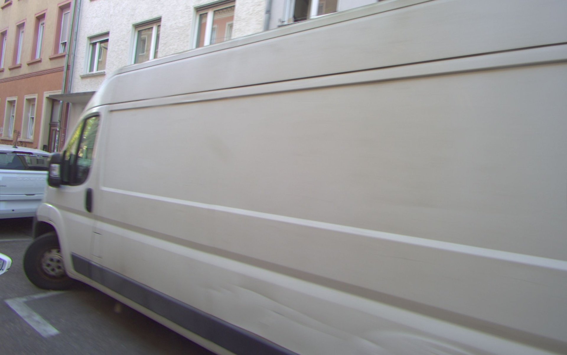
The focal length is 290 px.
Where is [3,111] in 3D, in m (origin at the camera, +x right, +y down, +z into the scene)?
(-13.84, -3.49, 14.32)

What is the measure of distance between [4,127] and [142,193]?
17.5 metres

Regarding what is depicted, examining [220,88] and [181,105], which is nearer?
[220,88]

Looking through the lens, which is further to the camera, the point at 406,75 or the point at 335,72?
the point at 335,72

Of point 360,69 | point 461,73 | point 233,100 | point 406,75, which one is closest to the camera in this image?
point 461,73

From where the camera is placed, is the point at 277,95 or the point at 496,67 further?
the point at 277,95

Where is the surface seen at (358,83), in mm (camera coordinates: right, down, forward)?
(300, -402, 1193)

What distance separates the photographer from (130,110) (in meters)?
2.46

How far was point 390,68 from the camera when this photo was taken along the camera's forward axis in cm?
112

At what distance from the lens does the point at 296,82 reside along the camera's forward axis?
1640 millimetres

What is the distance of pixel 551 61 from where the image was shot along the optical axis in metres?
1.05

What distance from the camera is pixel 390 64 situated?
1106 mm

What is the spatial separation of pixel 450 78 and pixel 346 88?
393mm

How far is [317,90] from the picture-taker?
130cm

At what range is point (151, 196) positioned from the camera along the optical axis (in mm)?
2214

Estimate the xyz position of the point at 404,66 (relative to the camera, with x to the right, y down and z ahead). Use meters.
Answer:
(0.45, -0.43, 1.11)

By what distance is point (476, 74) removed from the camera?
1188 mm

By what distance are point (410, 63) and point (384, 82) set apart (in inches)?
4.1

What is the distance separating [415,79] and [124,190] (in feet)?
7.47

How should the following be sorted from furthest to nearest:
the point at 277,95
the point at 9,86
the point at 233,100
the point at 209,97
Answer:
the point at 9,86
the point at 209,97
the point at 233,100
the point at 277,95

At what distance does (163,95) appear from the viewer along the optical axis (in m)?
2.23

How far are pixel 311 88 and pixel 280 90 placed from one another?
0.83 ft

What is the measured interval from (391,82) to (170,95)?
168 cm
